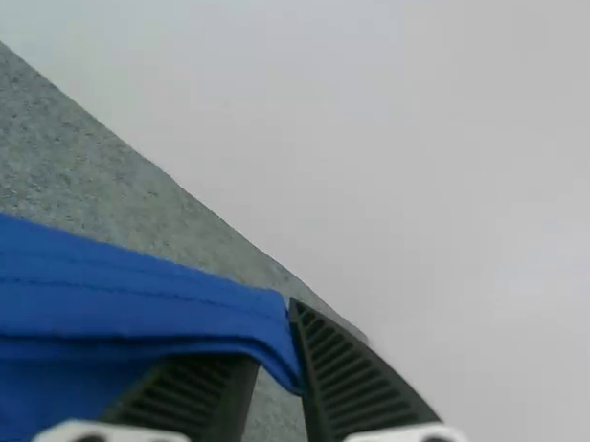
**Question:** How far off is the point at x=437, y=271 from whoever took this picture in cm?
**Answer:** Roughly 60.8 centimetres.

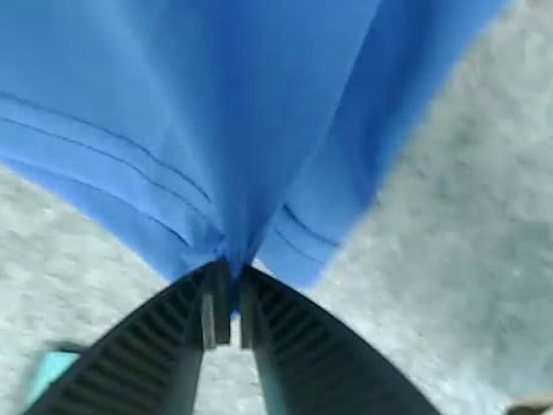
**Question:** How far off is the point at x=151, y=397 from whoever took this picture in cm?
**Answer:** Roughly 9.0 centimetres.

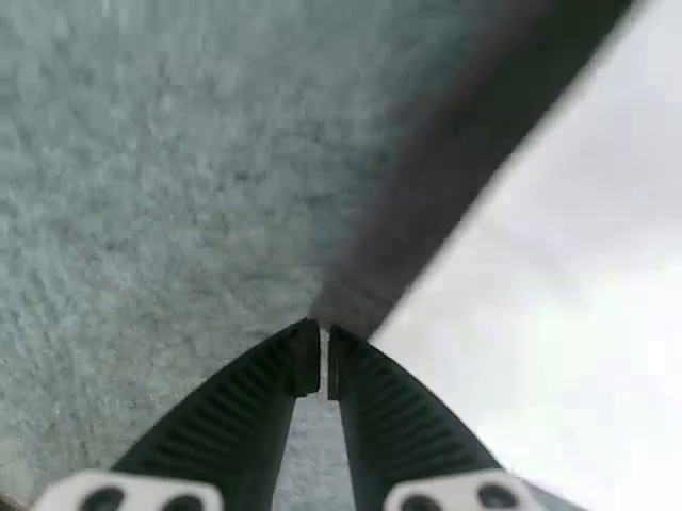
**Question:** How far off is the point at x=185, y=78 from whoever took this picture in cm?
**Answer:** Roughly 14.0 centimetres.

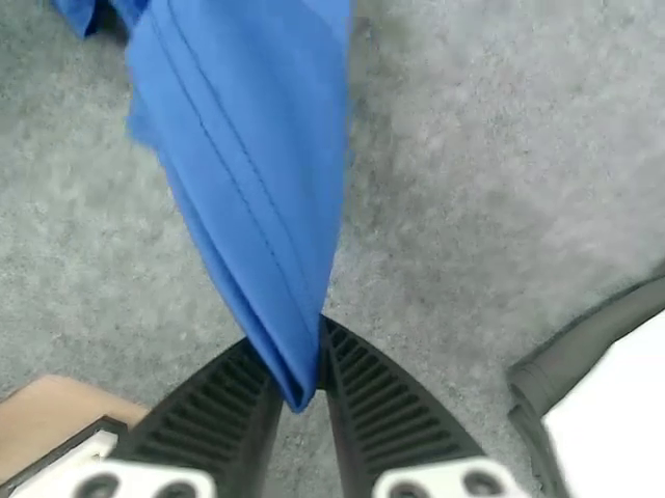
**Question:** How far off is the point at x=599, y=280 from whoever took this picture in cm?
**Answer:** Roughly 32.2 centimetres.

